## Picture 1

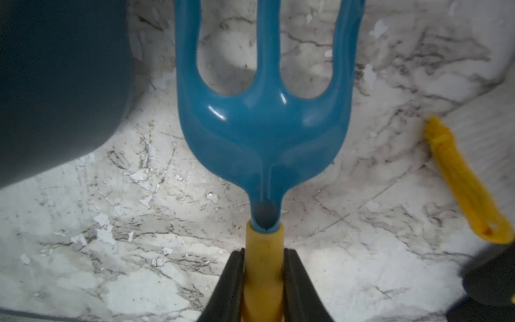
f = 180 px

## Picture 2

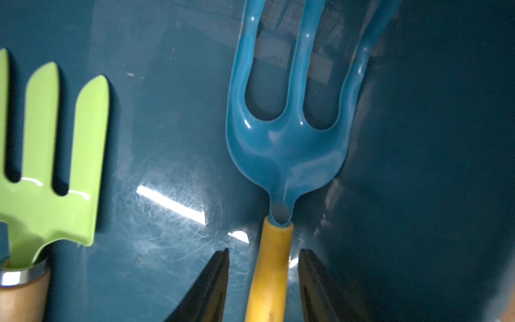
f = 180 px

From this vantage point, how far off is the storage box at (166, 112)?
About 9.8 centimeters.
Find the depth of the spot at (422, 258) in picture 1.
Roughly 12.2 centimeters.
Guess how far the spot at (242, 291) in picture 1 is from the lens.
7.9 centimeters.
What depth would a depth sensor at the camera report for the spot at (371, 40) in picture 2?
Somewhere near 9.6 centimeters.
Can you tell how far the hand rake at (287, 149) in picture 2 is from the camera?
The camera is 9.9 centimeters from the hand rake at (287, 149) in picture 2.
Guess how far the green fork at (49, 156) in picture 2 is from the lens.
Depth: 9.4 centimeters.
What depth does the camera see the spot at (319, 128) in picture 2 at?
Roughly 10.1 centimeters from the viewpoint.
